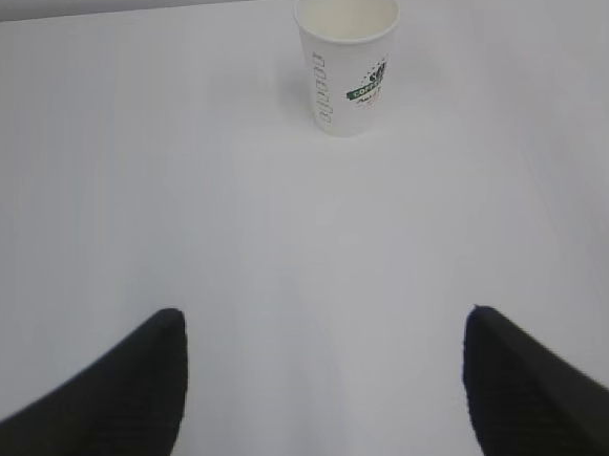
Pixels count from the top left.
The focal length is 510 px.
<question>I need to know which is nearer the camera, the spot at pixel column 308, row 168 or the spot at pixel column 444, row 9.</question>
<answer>The spot at pixel column 308, row 168 sits closer.</answer>
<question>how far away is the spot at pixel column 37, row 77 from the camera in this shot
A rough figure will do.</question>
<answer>The depth is 563 mm.</answer>
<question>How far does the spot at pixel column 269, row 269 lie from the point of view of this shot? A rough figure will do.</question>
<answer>409 mm from the camera.</answer>
